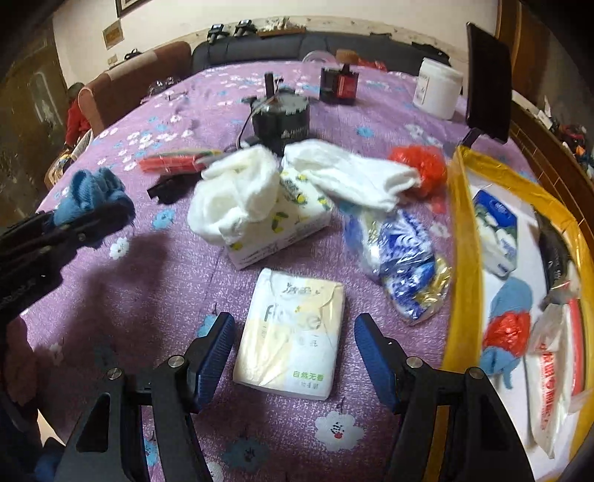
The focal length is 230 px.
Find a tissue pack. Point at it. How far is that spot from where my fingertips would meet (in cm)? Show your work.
Where the fingertips would meet: pixel (295, 318), depth: about 12.9 cm
Tissue pack: pixel (291, 336), depth: about 10.5 cm
Ahead = object depth - fingertip depth = 10.5 - 12.9 = -2.4 cm
Right of the fingertips: about -0.2 cm
Down from the fingertips: about 0.2 cm
Distance = sqrt(ahead^2 + right^2 + down^2) = sqrt((-2.4)^2 + (-0.2)^2 + 0.2^2) = 2.4 cm
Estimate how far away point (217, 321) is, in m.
0.105
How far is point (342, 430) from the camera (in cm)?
8.9
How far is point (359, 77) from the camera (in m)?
0.405
